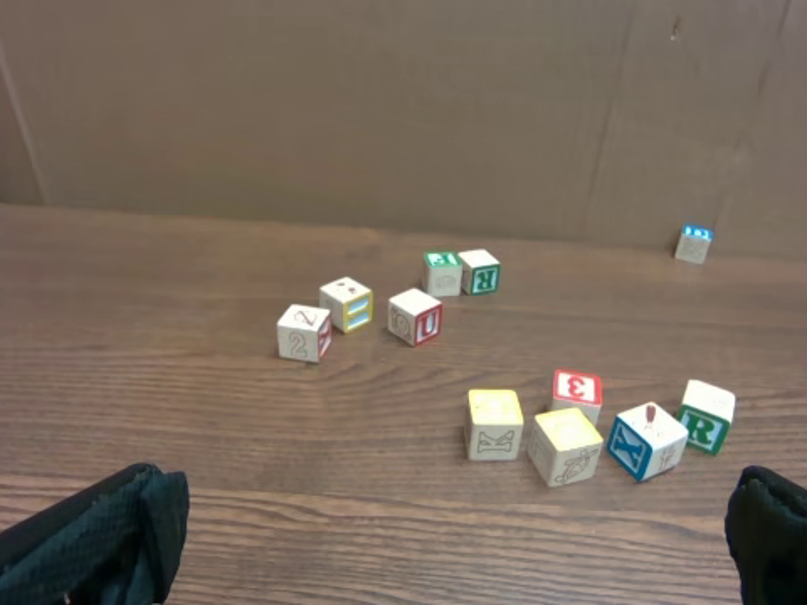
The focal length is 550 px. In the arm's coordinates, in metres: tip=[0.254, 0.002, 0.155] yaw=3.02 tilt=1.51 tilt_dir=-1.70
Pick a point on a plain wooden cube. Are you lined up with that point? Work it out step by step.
Plain wooden cube: at (493, 422)
Going straight down, the gripper lands: below the image
Gap right in the image ≈ 0.045 m
Gap up in the image ≈ 0.174 m
Image right, in the arm's axes = (cos(yaw), sin(yaw)) = (cos(3.02), sin(3.02)) = (-0.993, 0.121)
Image up, in the arm's axes = (-sin(yaw), cos(yaw)) = (-0.121, -0.993)
Move = gap right * image right + gap up * image up = 0.045 * (-0.993, 0.121) + 0.174 * (-0.121, -0.993) = (-0.066, -0.167) m
New position = tip + move = (0.254, 0.002) + (-0.066, -0.167) = (0.188, -0.165) m
Length of the move = sqrt((-0.066)^2 + (-0.167)^2) = 0.180 m
Lined up (within 0.02 m)? 0.180 >= 0.02, so no
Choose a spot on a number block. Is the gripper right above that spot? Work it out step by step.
Number block: at (646, 446)
Going straight down, the gripper lands: below the image
Gap right in the image ≈ 0.132 m
Gap up in the image ≈ 0.164 m
Image right, in the arm's axes = (cos(yaw), sin(yaw)) = (cos(3.02), sin(3.02)) = (-0.993, 0.121)
Image up, in the arm's axes = (-sin(yaw), cos(yaw)) = (-0.121, -0.993)
Move = gap right * image right + gap up * image up = 0.132 * (-0.993, 0.121) + 0.164 * (-0.121, -0.993) = (-0.151, -0.147) m
New position = tip + move = (0.254, 0.002) + (-0.151, -0.147) = (0.103, -0.145) m
Length of the move = sqrt((-0.151)^2 + (-0.147)^2) = 0.211 m
Lined up (within 0.02 m)? 0.211 >= 0.02, so no
